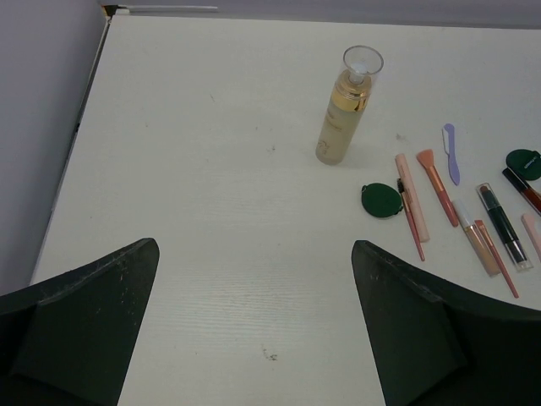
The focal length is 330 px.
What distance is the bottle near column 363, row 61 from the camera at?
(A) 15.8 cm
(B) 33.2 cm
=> B
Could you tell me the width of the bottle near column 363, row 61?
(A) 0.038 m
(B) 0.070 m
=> A
